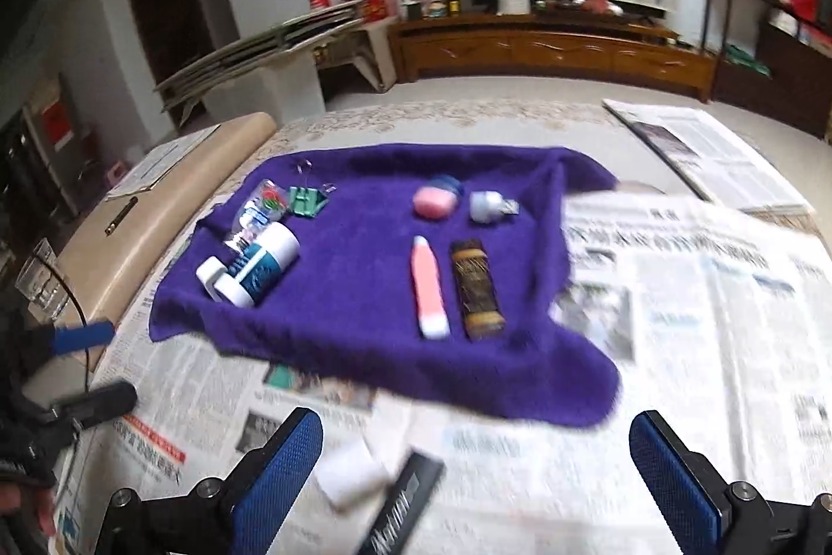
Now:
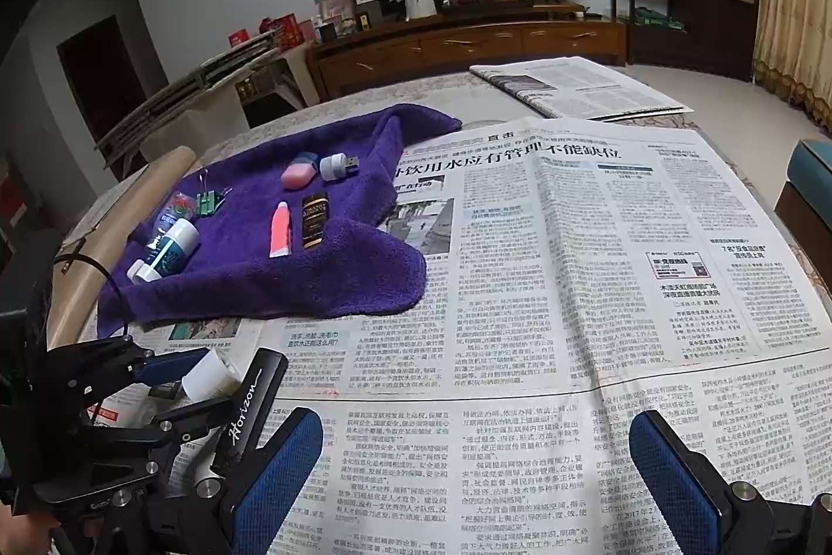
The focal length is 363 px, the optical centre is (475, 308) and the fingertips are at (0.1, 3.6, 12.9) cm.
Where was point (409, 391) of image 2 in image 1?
[602, 521]
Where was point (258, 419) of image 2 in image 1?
[412, 525]
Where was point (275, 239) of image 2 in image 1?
[423, 295]
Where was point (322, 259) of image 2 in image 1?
[524, 369]
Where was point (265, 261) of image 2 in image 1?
[434, 342]
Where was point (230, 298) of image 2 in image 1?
[370, 369]
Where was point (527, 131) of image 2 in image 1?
[691, 217]
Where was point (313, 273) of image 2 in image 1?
[508, 380]
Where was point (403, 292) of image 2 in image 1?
[596, 409]
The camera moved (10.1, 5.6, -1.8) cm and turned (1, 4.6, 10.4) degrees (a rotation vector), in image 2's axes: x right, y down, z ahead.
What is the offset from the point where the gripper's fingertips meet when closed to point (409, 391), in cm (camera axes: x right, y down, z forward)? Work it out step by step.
Match in image 1: (602, 521)
Lens distortion: too large to triangulate
Estimated depth ≈ 17.0 cm
Right of the camera ≈ -3.2 cm
Down from the camera ≈ 4.0 cm
Offset = (right, down, depth) - fingertips = (-3.2, 4.0, 17.0) - (0.1, 3.6, 12.9) = (-3.3, 0.4, 4.1) cm
Between the fingers? no
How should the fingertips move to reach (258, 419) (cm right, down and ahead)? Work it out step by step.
Match in image 1: (412, 525)
Lens distortion: too large to triangulate
Estimated depth ≈ 16.0 cm
Right of the camera ≈ -11.5 cm
Down from the camera ≈ 5.8 cm
Offset = (right, down, depth) - fingertips = (-11.5, 5.8, 16.0) - (0.1, 3.6, 12.9) = (-11.6, 2.2, 3.1) cm
Between the fingers? no
